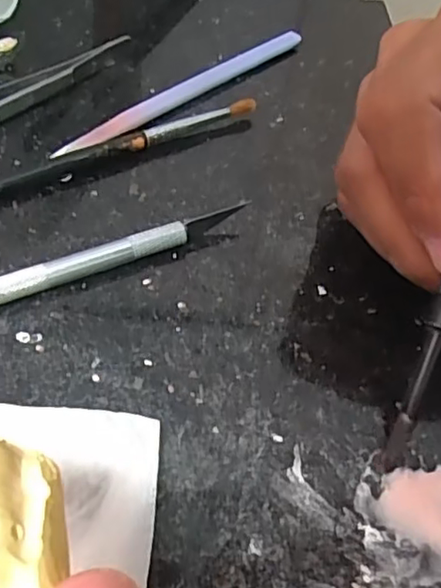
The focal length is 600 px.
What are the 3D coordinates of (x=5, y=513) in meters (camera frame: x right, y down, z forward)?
(-0.030, 0.031, 0.084)

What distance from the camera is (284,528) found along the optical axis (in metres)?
0.151

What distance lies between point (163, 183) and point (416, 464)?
0.125 m

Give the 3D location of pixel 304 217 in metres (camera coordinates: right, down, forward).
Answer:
(0.030, -0.028, 0.215)

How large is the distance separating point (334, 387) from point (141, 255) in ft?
0.237

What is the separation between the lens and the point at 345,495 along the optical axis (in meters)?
0.157

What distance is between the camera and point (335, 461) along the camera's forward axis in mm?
162

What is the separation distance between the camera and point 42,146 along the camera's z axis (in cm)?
22.4

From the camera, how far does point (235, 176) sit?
0.741 feet

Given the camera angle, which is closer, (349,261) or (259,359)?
(259,359)

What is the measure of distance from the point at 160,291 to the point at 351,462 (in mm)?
75

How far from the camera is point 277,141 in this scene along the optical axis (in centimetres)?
24.0

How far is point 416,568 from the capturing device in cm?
14.9

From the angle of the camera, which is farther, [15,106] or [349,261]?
[15,106]

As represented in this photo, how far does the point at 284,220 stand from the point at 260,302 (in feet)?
0.127

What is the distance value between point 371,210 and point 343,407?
0.056 m

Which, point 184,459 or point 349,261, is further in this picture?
point 349,261

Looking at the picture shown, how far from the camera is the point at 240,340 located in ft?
0.594

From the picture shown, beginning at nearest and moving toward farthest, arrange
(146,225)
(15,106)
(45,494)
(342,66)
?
(45,494), (146,225), (15,106), (342,66)

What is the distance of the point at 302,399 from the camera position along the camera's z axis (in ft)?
0.565

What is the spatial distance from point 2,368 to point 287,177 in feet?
0.409

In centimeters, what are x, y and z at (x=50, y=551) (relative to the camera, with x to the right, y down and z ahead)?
(-2.4, 3.6, 8.5)

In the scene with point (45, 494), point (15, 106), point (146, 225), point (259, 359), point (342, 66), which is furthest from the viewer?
point (342, 66)
